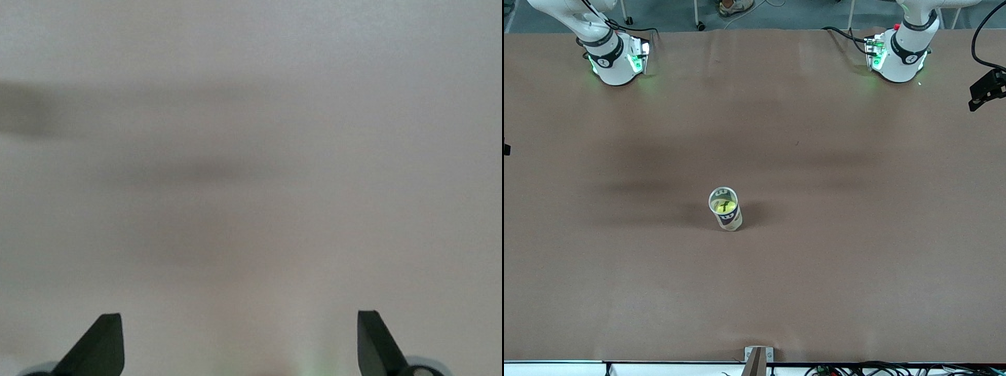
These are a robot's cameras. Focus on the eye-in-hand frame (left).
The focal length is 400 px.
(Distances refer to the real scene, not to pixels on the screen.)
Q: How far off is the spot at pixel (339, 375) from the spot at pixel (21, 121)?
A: approximately 66.0cm
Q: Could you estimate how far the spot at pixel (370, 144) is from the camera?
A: approximately 55.6cm
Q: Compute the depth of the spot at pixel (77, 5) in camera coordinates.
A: approximately 51.5cm
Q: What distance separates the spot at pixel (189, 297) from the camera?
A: approximately 66.5cm
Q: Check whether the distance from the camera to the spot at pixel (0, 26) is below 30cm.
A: no
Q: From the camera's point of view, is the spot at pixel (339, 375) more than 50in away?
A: no
